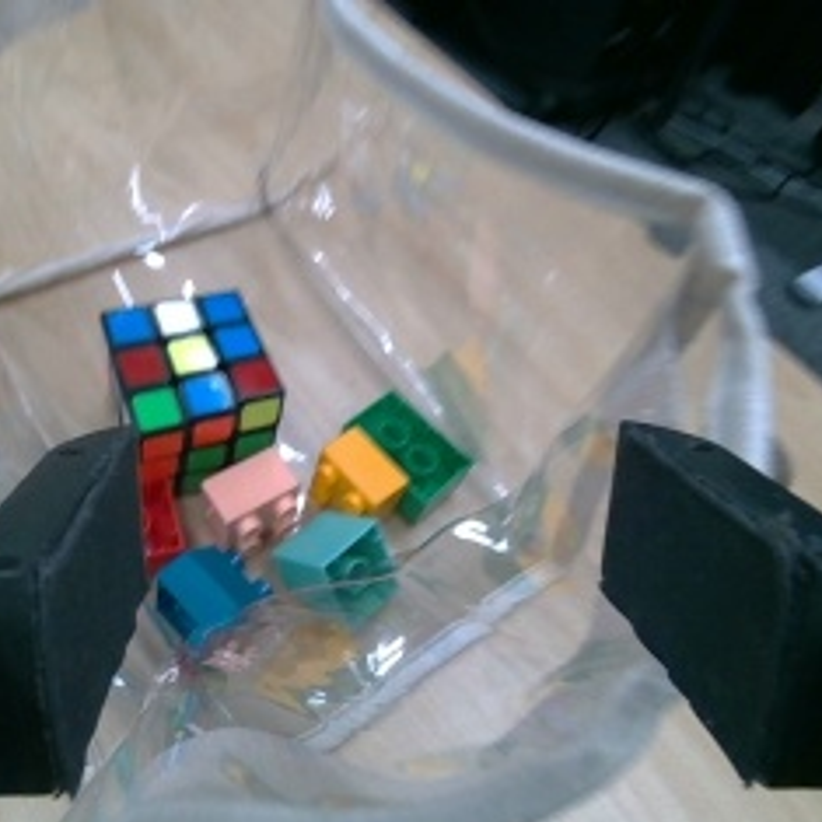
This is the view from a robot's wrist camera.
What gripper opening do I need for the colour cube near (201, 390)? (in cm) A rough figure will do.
6 cm

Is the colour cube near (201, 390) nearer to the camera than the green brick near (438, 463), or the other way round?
the colour cube

